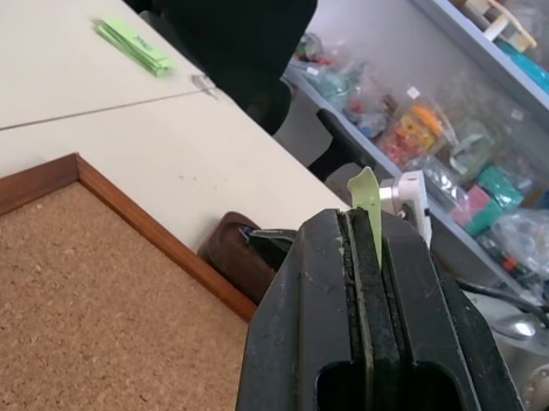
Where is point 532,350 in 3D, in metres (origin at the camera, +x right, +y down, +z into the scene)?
(0.153, 0.087, 0.265)

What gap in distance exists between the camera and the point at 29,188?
25.3 centimetres

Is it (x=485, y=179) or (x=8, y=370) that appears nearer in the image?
(x=8, y=370)

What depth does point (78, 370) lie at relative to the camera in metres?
0.197

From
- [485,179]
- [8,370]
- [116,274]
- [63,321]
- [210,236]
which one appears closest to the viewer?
[8,370]

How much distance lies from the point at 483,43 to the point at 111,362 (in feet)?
4.762

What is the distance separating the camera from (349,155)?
1.221m

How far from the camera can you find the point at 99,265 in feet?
0.812

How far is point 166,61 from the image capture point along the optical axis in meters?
0.570

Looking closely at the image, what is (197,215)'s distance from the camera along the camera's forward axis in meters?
0.374

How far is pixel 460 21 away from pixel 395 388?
152.8 cm

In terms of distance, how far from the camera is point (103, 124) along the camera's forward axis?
1.250 ft

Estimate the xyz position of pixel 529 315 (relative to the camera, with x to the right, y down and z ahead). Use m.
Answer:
(0.167, 0.073, 0.291)

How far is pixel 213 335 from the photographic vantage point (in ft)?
0.876

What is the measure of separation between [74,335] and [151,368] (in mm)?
38

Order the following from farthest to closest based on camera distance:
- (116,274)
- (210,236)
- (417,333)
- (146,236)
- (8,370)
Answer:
(210,236) > (146,236) > (116,274) > (8,370) > (417,333)

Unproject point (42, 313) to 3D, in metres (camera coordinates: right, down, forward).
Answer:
(-0.099, 0.046, 0.206)

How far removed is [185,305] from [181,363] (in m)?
0.040

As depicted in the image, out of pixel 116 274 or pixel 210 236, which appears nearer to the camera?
pixel 116 274

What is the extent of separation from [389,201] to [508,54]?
1379 millimetres

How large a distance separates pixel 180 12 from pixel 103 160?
0.748 m

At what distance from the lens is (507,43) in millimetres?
1397

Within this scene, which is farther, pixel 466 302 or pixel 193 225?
pixel 193 225
